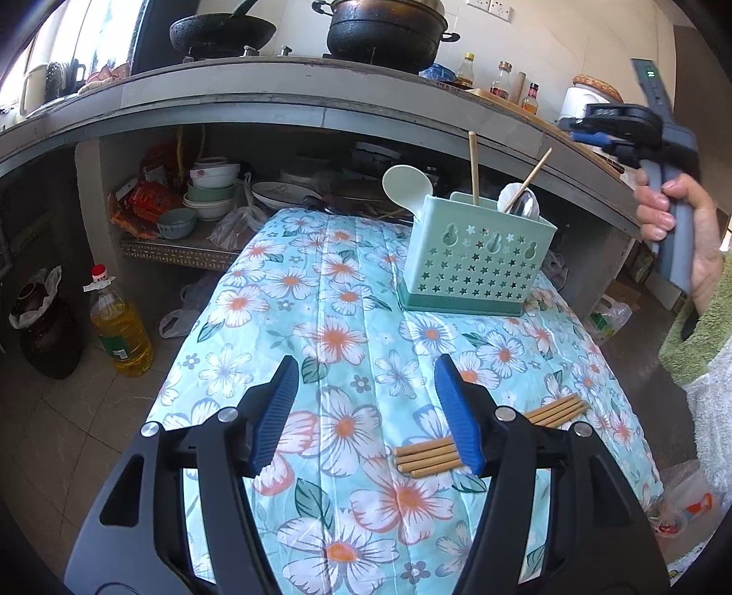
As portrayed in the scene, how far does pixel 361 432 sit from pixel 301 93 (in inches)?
17.24

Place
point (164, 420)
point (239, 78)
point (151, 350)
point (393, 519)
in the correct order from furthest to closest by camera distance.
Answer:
point (151, 350), point (239, 78), point (164, 420), point (393, 519)

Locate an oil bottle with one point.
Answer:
(121, 330)

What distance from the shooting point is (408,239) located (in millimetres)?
496

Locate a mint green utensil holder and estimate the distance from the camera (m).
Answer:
(476, 256), 0.314 m

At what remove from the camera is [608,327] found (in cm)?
73.7

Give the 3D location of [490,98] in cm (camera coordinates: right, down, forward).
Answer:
(21.1, -33.1, 36.5)

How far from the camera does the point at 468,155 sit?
0.44 meters

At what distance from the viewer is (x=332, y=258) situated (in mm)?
384

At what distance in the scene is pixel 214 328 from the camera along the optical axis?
0.783 feet

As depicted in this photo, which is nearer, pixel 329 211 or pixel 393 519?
pixel 393 519

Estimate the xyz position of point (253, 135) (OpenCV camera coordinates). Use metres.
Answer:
(-0.412, -0.561, 0.842)

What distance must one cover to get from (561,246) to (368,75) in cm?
75.2

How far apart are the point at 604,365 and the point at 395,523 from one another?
1.336 feet

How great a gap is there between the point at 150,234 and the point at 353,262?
575 mm

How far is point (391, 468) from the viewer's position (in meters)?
0.17

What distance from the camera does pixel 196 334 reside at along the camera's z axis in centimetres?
23.4

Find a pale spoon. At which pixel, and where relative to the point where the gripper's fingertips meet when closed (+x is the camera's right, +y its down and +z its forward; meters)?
(407,186), offset (0.045, -0.152, 0.166)

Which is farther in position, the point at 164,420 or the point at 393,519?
the point at 164,420

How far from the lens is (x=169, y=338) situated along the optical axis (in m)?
0.74

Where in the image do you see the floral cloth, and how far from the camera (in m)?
(348, 321), 0.293 m
